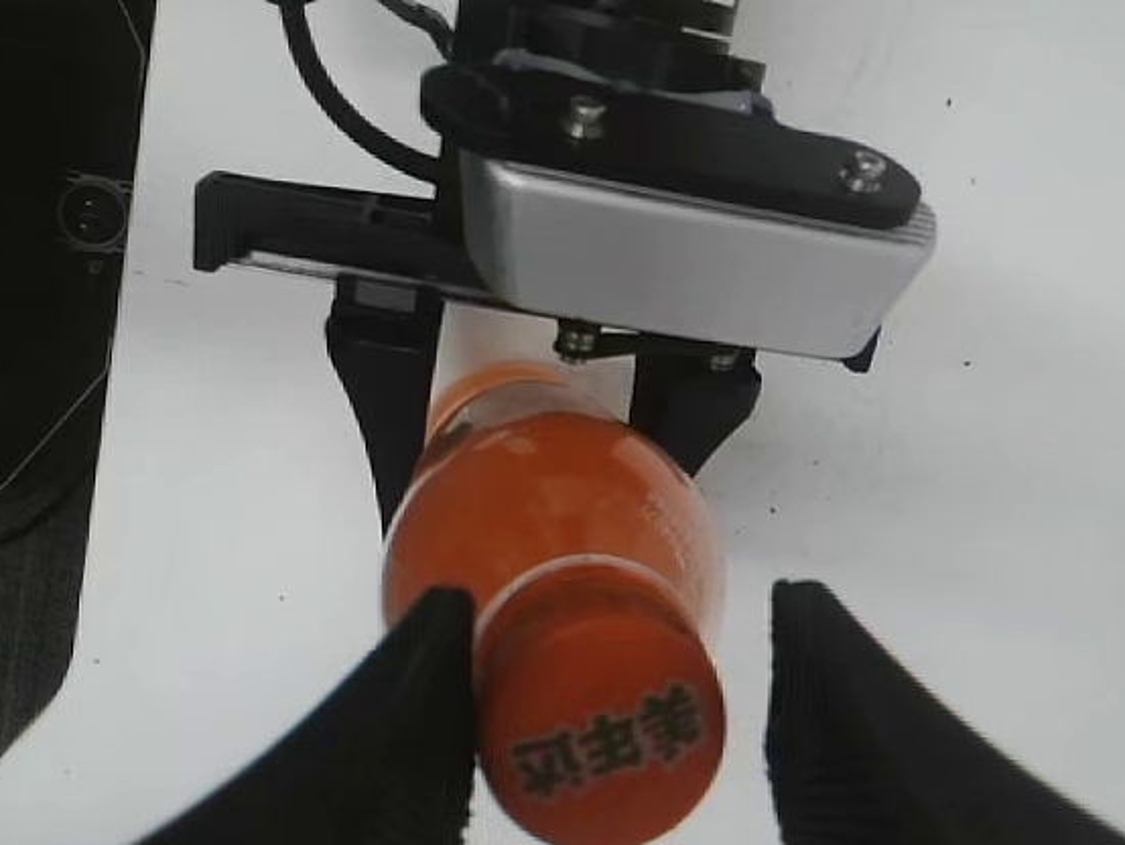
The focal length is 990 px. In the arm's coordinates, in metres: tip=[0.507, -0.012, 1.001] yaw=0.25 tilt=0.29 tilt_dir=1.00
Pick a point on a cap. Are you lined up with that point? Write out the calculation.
Cap: at (600, 734)
Going straight down, the gripper lands at: (631, 660)
Offset right in the picture ≈ -0.006 m
Offset up in the picture ≈ -0.004 m
Picture right, in the arm's axes = (cos(yaw), sin(yaw)) = (cos(0.25), sin(0.25)) = (0.969, 0.247)
Picture up, in the arm's axes = (-sin(yaw), cos(yaw)) = (-0.247, 0.969)
Move = offset right * picture right + offset up * picture up = -0.006 * (0.969, 0.247) + (-0.004) * (-0.247, 0.969) = (-0.005, -0.005) m
Target = tip + move = (0.507, -0.012) + (-0.005, -0.005) = (0.502, -0.017) m
Distance to move = sqrt((-0.005)^2 + (-0.005)^2) = 0.007 m
Lined up (within 0.02 m)? 0.007 < 0.02, so yes
